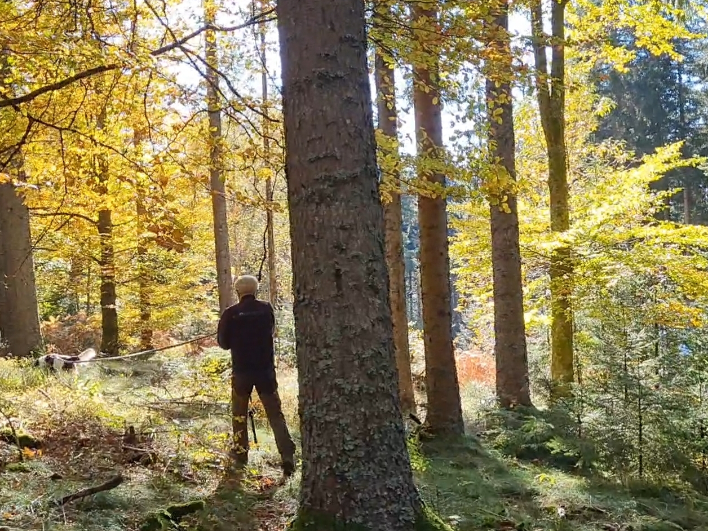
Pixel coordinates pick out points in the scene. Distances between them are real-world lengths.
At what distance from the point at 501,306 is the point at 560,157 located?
3.60m

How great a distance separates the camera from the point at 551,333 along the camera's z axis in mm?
13241

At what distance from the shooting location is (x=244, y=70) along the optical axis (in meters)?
8.07

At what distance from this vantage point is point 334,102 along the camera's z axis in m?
3.61

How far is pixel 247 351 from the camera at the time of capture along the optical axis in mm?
6807

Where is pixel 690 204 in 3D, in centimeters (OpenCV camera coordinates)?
(1966, -355, 4058)

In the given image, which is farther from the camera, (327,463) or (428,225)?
(428,225)

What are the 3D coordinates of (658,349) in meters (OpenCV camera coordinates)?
(3.90, 1.07, 8.90)

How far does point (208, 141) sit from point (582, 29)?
809 cm

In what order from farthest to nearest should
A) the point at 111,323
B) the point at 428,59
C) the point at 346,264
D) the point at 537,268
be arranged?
the point at 111,323 → the point at 537,268 → the point at 428,59 → the point at 346,264

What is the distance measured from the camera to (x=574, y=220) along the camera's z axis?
12892mm

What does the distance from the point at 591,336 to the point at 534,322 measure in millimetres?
4192

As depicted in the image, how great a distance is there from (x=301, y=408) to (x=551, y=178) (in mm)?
10327

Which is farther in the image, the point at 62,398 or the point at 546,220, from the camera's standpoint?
the point at 546,220

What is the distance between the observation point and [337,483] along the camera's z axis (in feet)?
11.6

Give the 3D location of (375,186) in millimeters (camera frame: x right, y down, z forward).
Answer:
(117, -425, 3729)

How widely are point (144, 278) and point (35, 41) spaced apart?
1217cm

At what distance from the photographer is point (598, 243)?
12076 millimetres

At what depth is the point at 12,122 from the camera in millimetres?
7409

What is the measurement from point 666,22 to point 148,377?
33.2ft

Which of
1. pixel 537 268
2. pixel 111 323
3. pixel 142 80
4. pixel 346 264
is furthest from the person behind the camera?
pixel 111 323

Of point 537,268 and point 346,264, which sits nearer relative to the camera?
point 346,264

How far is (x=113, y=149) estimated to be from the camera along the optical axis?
24.8ft
